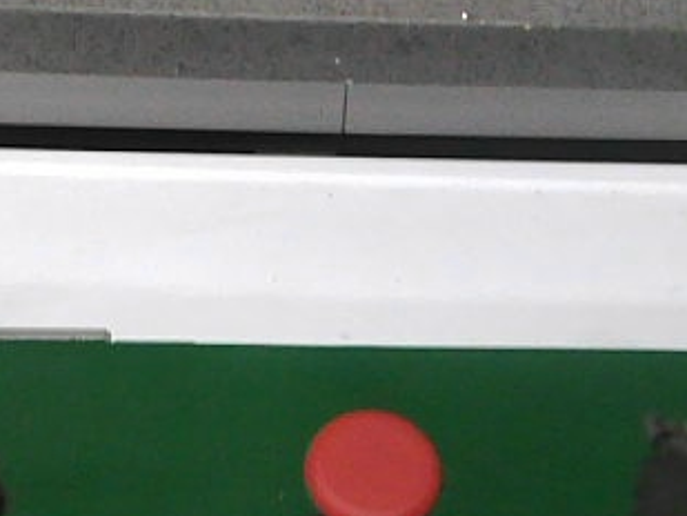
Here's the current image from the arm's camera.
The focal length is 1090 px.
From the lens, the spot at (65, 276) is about 0.512 metres away.
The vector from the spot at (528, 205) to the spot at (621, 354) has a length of 0.154 metres.
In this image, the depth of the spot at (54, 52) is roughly 0.508 metres.
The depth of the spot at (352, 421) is 0.318 metres.
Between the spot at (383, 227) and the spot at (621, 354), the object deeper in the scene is the spot at (383, 227).
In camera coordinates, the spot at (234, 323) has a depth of 0.501 metres.
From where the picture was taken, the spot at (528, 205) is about 0.556 metres away.
